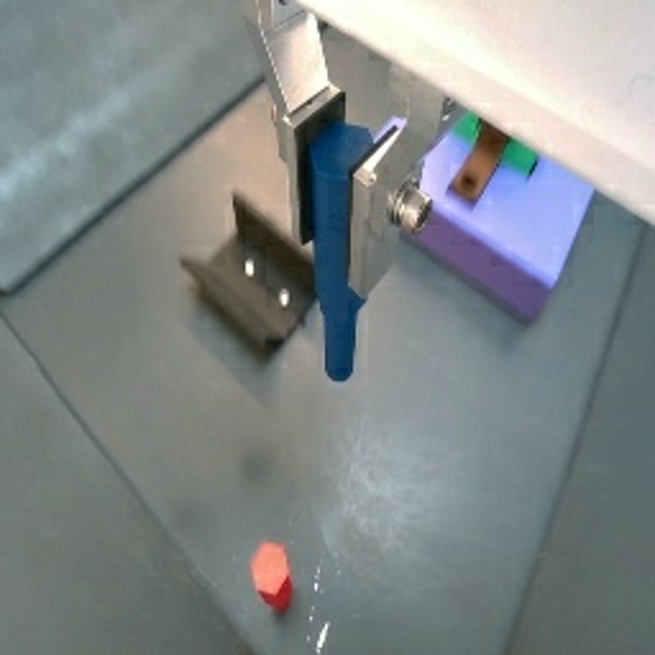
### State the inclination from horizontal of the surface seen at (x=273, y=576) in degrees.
5

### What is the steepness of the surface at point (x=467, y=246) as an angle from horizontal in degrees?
89

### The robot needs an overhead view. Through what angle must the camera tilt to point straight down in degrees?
34

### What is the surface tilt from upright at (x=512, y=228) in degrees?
89

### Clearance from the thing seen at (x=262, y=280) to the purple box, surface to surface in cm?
12.6

